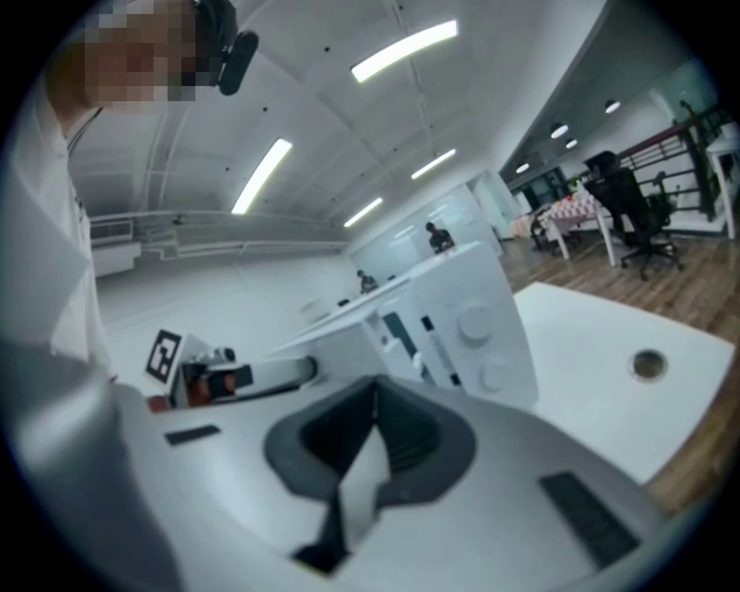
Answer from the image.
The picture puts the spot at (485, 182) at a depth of 3.87 meters.
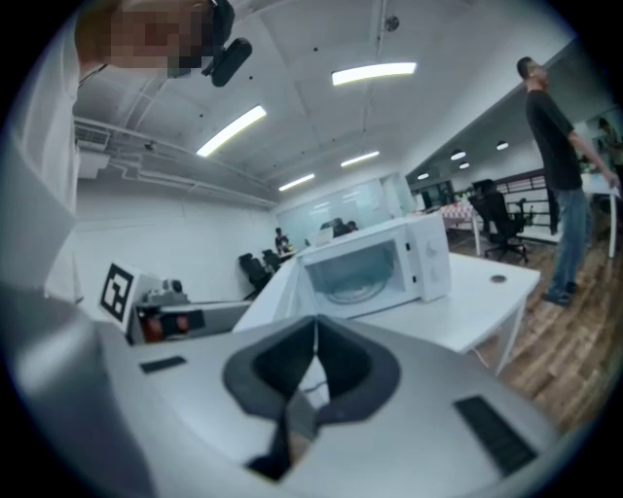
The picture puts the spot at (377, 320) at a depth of 0.39 meters.
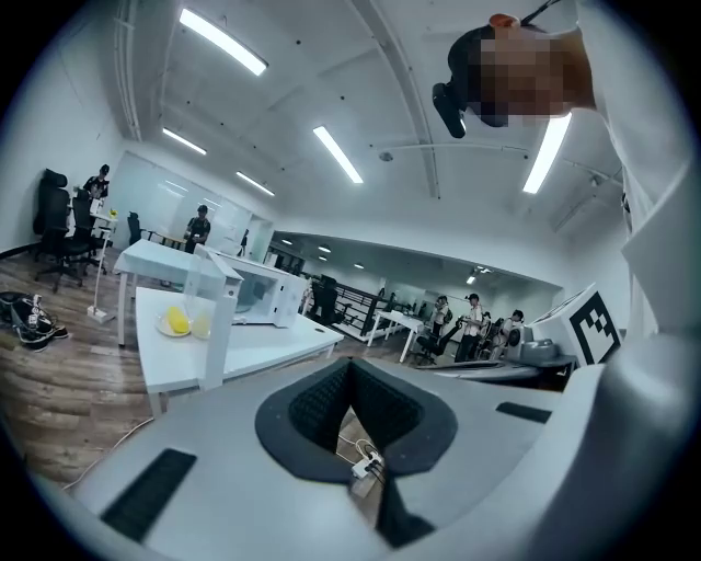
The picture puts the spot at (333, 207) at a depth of 4.36 meters.
